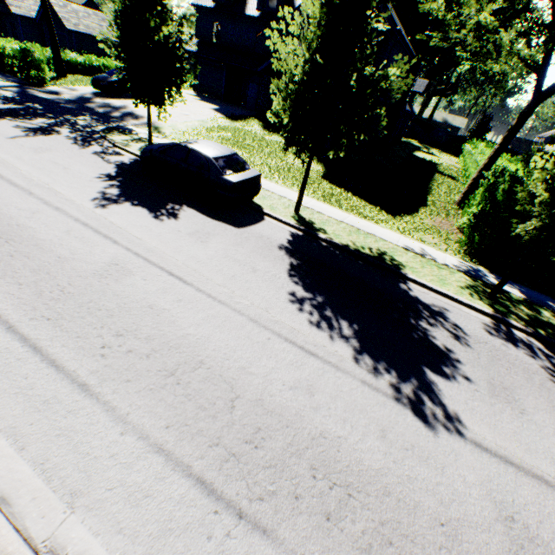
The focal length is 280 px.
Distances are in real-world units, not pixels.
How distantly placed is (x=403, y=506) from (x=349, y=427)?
1087 millimetres

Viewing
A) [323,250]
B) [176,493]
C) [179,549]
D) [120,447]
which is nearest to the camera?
[179,549]

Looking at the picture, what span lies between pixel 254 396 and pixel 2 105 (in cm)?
1943

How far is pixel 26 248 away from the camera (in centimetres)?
595

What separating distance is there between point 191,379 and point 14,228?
580cm

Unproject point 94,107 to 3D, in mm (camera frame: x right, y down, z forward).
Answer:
(-11717, -10882, 17812)

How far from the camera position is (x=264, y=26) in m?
24.2

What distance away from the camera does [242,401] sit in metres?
4.26

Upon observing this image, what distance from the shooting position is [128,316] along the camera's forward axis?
200 inches

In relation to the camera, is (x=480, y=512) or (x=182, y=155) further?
(x=182, y=155)

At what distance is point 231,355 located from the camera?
4.90 m

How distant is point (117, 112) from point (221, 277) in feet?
58.9

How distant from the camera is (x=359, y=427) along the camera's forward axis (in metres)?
4.34

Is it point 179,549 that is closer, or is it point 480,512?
point 179,549

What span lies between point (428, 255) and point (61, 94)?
25.0 meters

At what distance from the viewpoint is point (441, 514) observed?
363cm

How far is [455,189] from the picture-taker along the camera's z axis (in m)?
18.3

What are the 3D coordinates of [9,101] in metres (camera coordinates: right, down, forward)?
(-14.26, -9.38, 14.74)

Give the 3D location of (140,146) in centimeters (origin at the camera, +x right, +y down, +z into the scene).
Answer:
(-653, -624, 1319)

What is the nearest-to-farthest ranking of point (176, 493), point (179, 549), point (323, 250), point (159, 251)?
1. point (179, 549)
2. point (176, 493)
3. point (159, 251)
4. point (323, 250)

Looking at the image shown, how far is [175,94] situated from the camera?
11773 millimetres

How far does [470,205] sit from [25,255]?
17.1 metres
